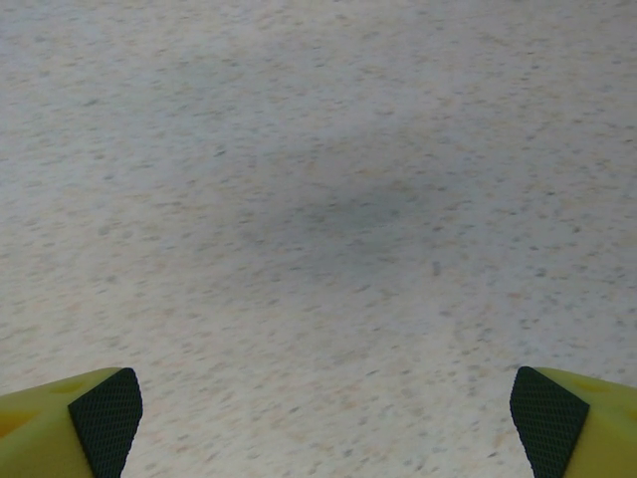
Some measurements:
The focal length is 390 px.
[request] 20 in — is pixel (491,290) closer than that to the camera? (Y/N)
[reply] Y
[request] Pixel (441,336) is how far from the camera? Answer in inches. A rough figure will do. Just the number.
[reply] 8
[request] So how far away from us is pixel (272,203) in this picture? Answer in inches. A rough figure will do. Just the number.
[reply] 9
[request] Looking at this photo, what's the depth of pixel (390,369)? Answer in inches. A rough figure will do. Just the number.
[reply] 8
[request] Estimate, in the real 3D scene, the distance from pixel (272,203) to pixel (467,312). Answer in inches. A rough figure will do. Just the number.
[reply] 5
